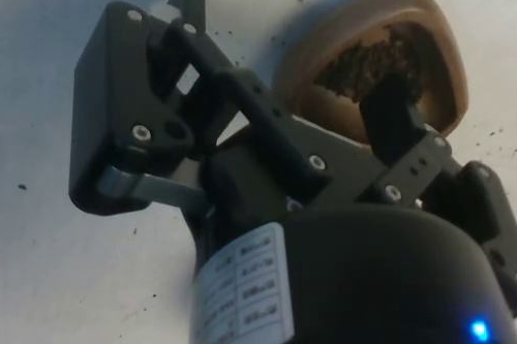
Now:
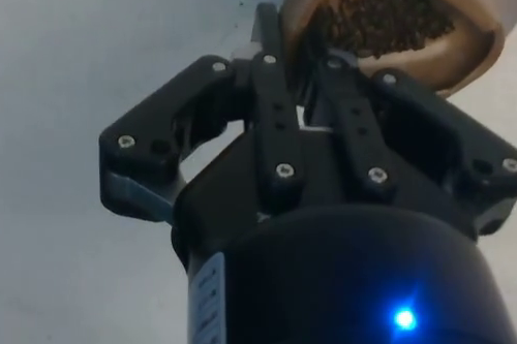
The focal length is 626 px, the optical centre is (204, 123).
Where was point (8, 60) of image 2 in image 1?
out of view
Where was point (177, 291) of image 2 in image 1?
out of view
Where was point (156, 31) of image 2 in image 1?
[57, 310]
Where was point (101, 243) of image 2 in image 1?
out of view
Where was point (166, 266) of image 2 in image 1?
out of view
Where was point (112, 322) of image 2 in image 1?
out of view
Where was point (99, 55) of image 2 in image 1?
out of view
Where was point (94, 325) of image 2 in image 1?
out of view
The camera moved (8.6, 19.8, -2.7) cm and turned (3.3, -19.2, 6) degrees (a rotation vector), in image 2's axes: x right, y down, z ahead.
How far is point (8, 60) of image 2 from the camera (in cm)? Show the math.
In image 1: out of view, so can't triangulate
Estimated depth: about 43.3 cm
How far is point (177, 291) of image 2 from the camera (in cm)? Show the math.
In image 1: out of view, so can't triangulate
Estimated depth: about 57.7 cm
